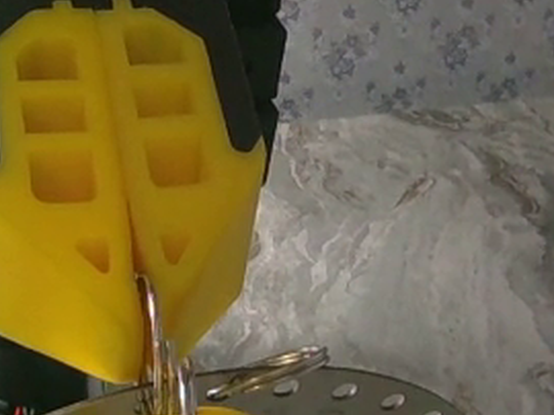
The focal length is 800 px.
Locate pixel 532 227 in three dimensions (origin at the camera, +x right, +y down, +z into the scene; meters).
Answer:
(0.193, 0.014, 0.640)

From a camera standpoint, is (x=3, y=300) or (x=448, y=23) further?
(x=448, y=23)

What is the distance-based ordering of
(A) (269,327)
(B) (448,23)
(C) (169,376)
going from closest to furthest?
(C) (169,376), (A) (269,327), (B) (448,23)

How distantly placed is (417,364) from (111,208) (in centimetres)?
43.3

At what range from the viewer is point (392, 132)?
733mm

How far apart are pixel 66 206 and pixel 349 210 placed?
1.741 ft

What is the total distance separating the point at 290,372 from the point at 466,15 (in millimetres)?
704

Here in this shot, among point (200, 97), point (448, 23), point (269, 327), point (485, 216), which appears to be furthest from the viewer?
point (448, 23)

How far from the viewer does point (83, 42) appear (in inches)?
5.45

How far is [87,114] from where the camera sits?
5.18 inches

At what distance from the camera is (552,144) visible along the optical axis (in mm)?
728

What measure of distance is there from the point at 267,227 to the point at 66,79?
490 mm

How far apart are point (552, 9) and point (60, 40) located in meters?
0.748

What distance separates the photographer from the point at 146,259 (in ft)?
0.398

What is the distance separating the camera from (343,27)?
2.484ft

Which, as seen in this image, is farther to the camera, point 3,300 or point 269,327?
point 269,327

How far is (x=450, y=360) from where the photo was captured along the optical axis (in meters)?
0.534

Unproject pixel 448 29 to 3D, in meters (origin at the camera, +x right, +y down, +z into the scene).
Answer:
(0.163, -0.172, 0.787)

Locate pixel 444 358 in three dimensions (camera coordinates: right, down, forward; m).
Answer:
(0.105, 0.096, 0.536)

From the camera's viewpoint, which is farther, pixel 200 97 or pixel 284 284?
pixel 284 284

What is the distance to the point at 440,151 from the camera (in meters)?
0.713

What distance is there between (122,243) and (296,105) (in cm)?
68.9

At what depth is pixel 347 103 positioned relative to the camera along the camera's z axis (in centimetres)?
81.3
